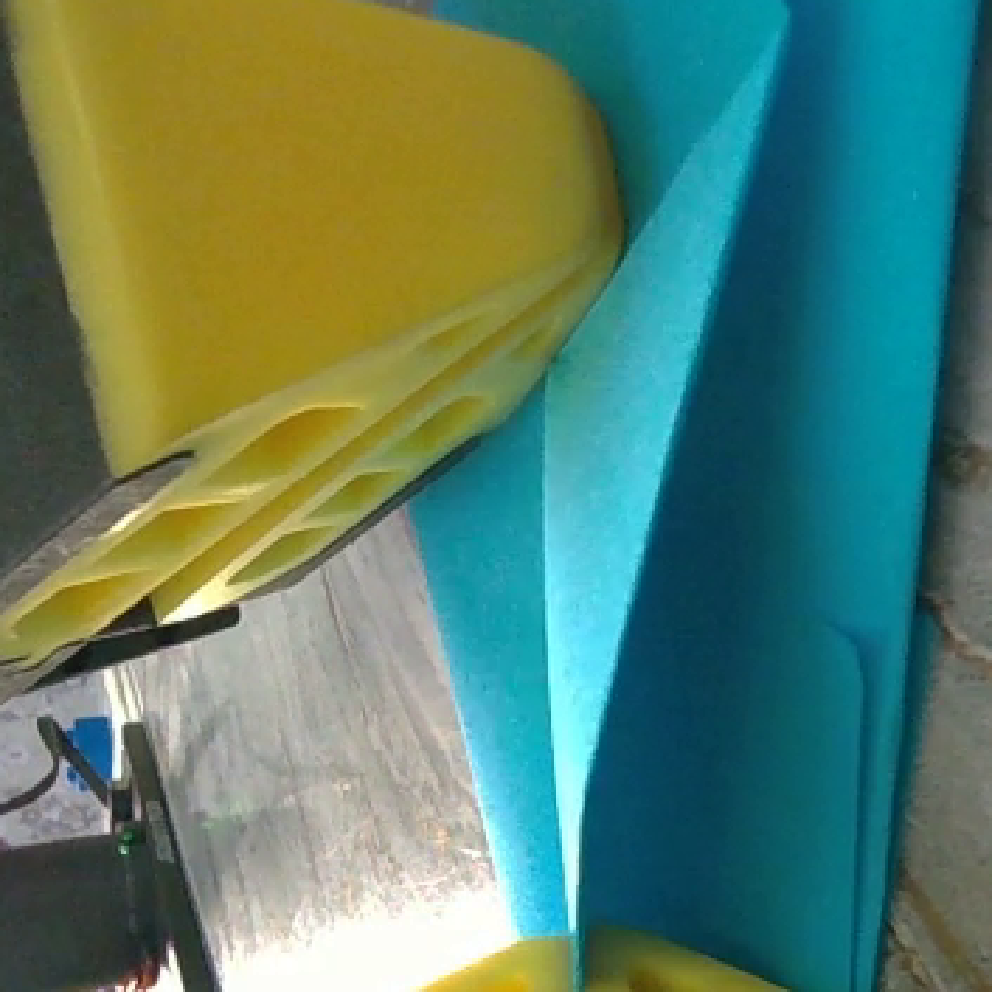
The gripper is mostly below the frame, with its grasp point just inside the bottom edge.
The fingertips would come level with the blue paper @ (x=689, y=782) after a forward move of 0.7 cm.
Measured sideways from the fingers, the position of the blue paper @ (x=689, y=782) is 0.9 cm right.
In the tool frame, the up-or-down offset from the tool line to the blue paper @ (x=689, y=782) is 1.6 cm up.
